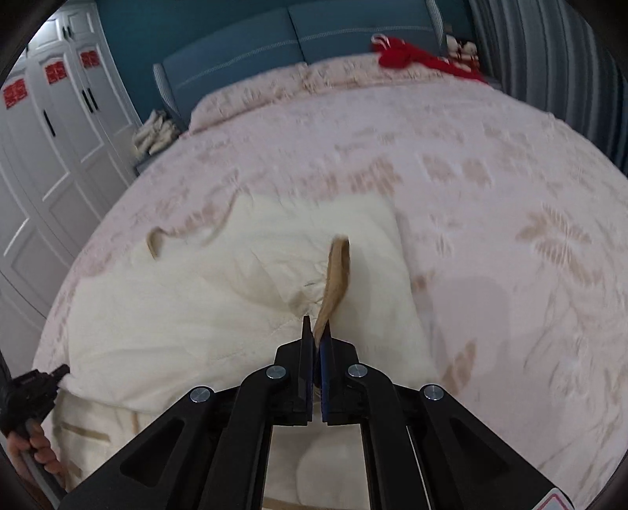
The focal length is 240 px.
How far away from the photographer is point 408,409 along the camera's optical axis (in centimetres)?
6.5

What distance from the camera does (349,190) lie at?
32.5cm

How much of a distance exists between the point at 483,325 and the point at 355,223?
15.1 cm

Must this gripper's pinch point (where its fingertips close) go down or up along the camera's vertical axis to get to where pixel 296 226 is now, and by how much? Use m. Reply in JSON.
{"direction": "up", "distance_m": 0.075}

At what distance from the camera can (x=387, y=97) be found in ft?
2.24

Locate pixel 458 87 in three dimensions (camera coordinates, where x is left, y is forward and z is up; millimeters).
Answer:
(-622, 713, 770)

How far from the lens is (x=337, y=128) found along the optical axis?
0.51 metres

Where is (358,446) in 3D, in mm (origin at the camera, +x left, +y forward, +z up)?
(-30, 131, -126)

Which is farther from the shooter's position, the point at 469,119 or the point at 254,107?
the point at 254,107

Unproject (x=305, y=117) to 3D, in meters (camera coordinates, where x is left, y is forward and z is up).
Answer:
(0.031, 0.648, 0.446)

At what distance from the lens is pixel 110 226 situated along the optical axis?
1.808 feet

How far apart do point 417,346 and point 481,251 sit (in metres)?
0.14

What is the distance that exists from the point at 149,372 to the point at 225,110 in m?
1.21

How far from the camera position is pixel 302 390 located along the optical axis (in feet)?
0.24

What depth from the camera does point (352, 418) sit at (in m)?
0.07

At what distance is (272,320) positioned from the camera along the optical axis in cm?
19.8

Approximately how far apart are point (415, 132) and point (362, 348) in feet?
1.51

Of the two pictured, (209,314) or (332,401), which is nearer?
(332,401)

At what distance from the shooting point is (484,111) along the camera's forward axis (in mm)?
485

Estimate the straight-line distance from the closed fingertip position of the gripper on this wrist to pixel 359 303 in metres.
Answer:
0.06

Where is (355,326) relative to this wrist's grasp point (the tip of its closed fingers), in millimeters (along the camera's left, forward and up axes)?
(-26, 34, -7)

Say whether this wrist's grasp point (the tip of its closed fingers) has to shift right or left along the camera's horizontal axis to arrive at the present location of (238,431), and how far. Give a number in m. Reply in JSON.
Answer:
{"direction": "left", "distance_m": 0.021}

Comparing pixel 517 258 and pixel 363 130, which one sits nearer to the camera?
pixel 517 258

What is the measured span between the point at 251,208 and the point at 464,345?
0.27 metres

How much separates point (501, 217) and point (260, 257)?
283 millimetres

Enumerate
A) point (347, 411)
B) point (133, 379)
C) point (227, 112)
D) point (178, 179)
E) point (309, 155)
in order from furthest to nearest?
1. point (227, 112)
2. point (178, 179)
3. point (309, 155)
4. point (133, 379)
5. point (347, 411)

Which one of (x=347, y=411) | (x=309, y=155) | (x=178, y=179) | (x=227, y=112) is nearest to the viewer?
(x=347, y=411)
